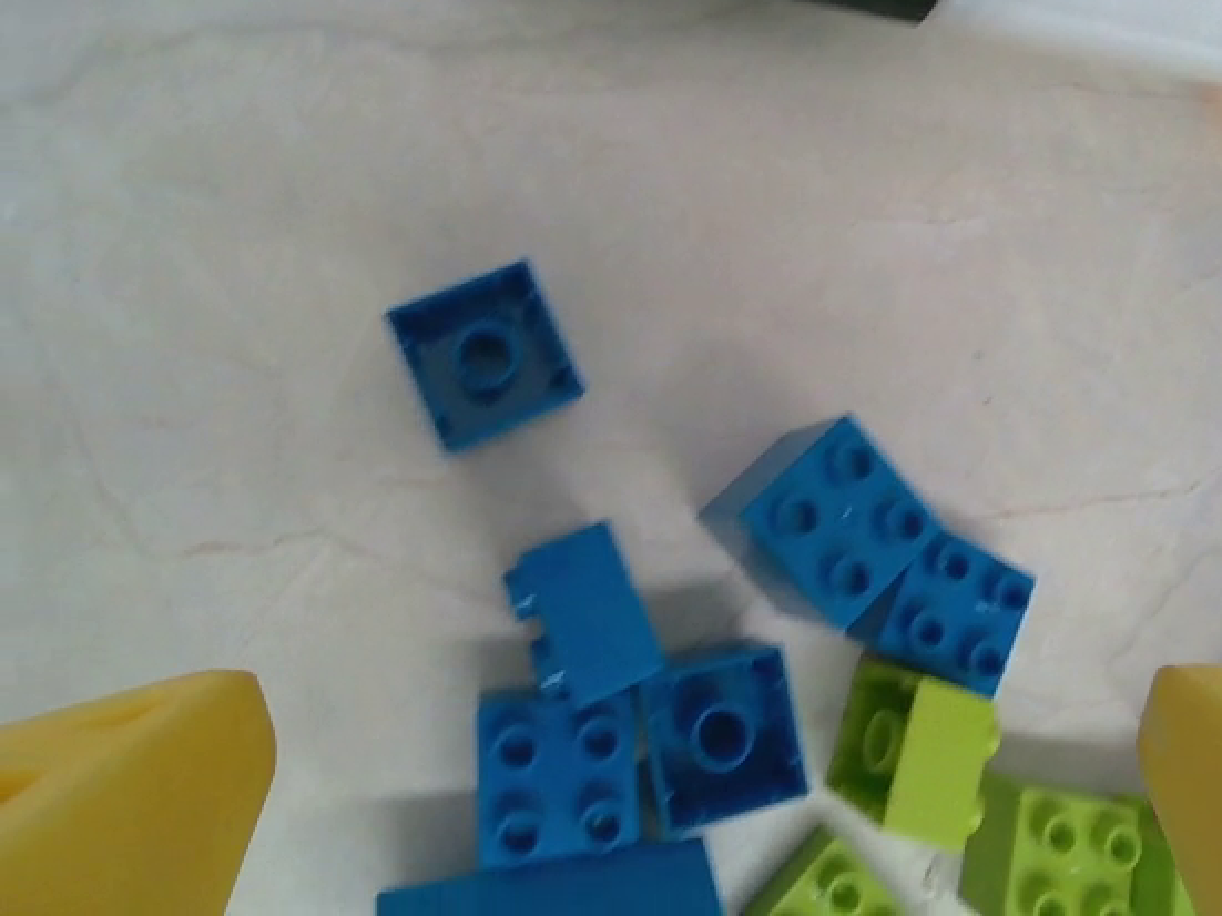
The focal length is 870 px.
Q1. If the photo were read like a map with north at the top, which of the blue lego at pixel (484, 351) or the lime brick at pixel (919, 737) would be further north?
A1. the blue lego

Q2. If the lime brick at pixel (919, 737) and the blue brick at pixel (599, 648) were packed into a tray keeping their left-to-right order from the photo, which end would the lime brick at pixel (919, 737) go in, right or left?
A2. right

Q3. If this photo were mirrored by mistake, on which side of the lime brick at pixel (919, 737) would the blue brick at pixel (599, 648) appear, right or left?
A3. right

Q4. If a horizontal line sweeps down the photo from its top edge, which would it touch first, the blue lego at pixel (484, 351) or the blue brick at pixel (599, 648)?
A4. the blue lego

